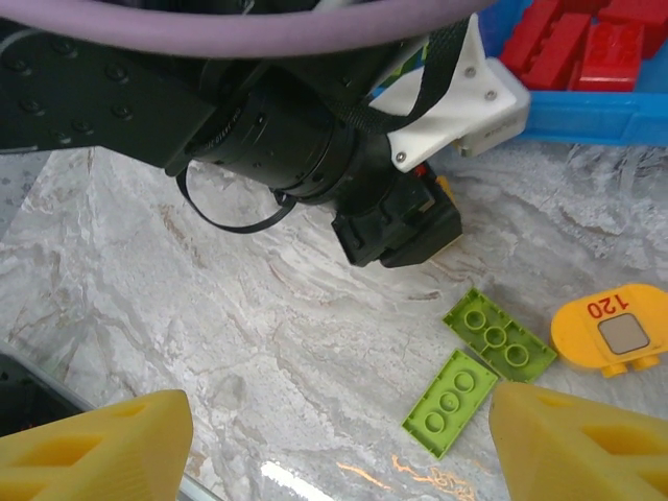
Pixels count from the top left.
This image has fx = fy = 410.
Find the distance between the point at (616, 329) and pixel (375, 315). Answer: Best guess: 15.5 centimeters.
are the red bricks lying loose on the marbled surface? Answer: No, they're in the blue tray.
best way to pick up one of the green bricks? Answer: Grip it across its narrow sides.
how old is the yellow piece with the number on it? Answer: Can't tell its age from a photo.
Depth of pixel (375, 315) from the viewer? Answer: Close to 31.4 centimeters.
